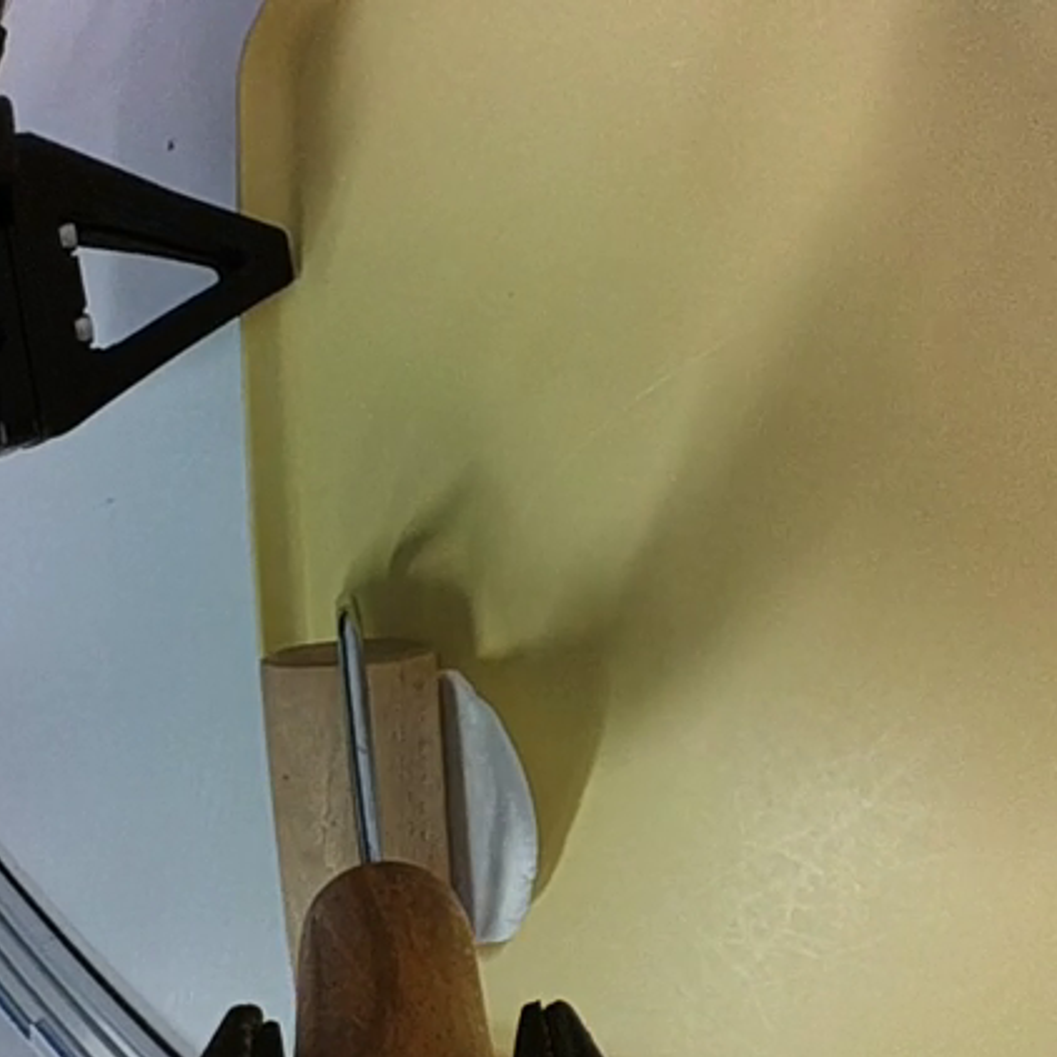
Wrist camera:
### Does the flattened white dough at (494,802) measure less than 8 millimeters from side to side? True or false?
False

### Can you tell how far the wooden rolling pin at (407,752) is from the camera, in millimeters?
Approx. 175 millimeters

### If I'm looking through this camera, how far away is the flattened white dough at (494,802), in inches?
Approx. 7.2 inches

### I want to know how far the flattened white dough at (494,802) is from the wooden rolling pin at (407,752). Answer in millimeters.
Approx. 24 millimeters

